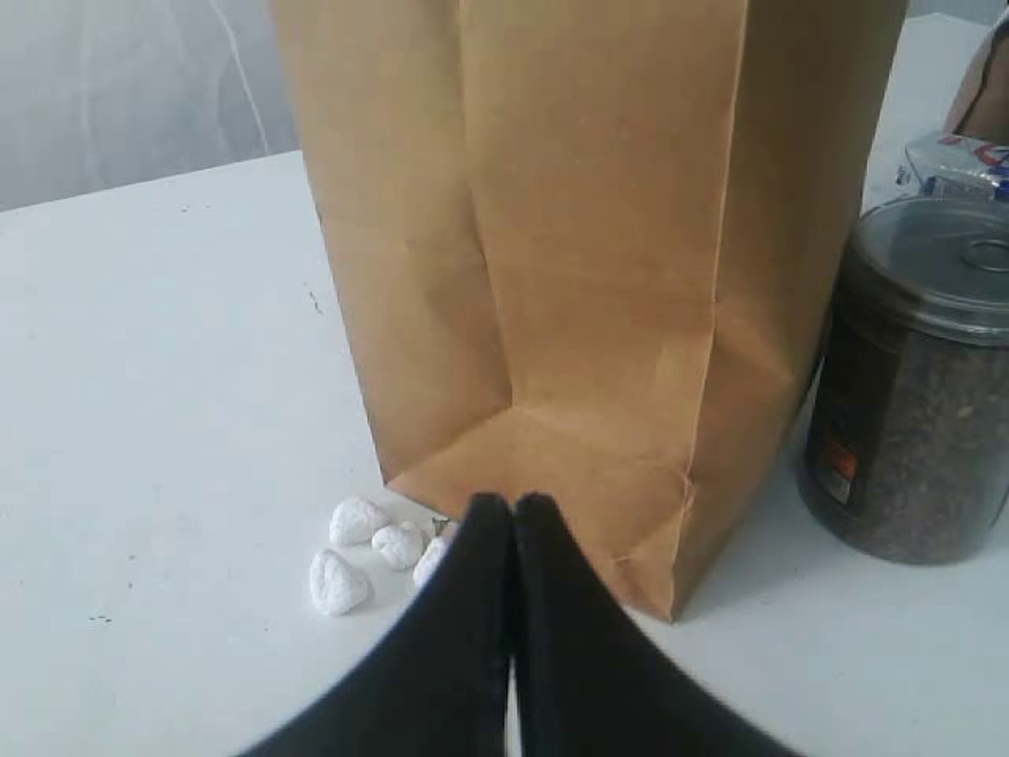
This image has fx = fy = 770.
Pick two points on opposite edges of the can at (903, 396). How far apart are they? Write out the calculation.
Actual size ≈ 13.5 cm
Opposite edges: (903, 197), (903, 562)
Size in the image = 562 − 197 = 365 px
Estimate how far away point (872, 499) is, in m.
0.287
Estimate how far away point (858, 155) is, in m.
0.210
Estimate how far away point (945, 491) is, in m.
0.273
